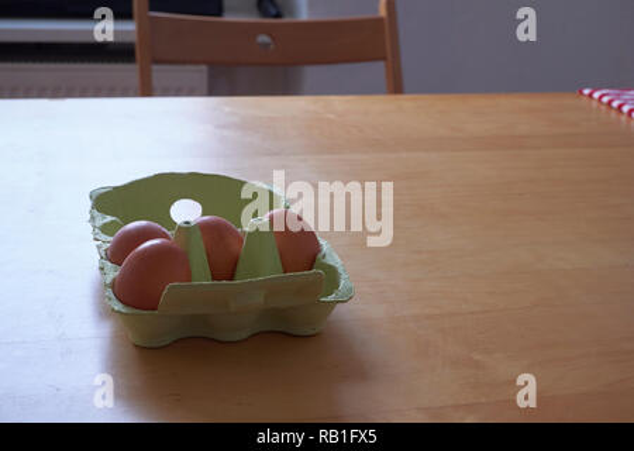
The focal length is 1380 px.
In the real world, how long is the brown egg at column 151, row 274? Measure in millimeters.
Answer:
About 52mm.
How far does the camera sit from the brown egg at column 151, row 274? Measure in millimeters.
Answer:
About 887mm.
